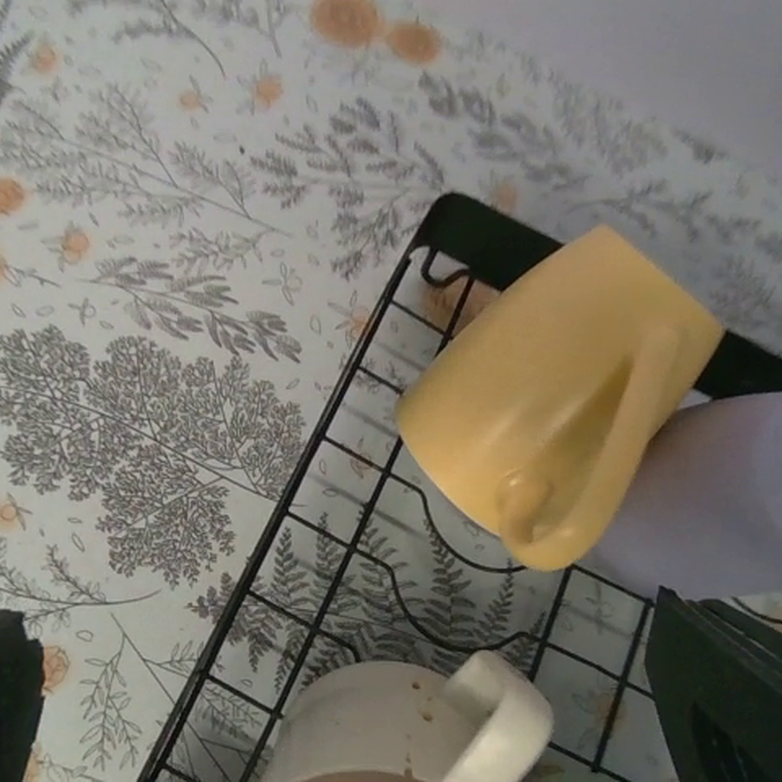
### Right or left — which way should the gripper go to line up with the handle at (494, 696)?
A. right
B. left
A

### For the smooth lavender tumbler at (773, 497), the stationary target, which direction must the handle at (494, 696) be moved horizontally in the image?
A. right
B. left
A

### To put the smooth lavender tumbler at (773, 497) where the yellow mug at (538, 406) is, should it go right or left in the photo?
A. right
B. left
B

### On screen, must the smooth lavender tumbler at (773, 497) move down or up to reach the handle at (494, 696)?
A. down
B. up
A

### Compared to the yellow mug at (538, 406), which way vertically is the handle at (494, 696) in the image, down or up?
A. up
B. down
B

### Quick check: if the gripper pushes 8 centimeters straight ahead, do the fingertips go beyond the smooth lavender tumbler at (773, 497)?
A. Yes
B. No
B

